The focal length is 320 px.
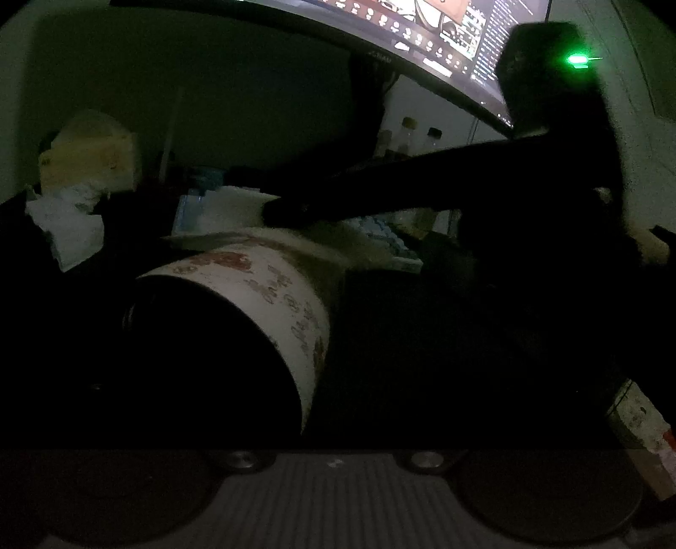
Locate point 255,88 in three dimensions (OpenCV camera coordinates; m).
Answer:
(-0.135, -0.362, 0.465)

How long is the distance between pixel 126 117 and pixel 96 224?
318 mm

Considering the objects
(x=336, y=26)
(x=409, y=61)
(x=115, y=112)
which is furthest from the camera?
(x=115, y=112)

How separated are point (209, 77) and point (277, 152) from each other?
0.653 ft

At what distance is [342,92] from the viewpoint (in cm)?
51.9

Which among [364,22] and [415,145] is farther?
[415,145]

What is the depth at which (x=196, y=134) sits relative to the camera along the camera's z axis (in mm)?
470

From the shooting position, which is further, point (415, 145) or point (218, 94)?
point (415, 145)

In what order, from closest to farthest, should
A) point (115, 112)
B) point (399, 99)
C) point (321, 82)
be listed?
point (115, 112) → point (321, 82) → point (399, 99)

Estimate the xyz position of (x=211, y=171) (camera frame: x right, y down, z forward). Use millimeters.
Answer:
(-178, -178, 422)

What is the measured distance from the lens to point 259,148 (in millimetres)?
529

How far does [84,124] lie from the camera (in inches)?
10.89

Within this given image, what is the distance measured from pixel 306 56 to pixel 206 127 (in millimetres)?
227

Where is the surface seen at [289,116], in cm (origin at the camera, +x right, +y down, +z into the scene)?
(-7.8, -32.3, 51.5)

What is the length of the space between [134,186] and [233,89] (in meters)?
0.257

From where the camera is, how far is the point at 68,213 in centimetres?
20.5

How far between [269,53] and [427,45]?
29.5cm

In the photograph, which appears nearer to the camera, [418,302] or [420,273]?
[418,302]

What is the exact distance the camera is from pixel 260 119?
19.69 inches

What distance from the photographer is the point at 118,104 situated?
37.7 cm

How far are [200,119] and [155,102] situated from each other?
92 millimetres

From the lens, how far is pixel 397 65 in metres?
0.306

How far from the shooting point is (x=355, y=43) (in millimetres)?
275
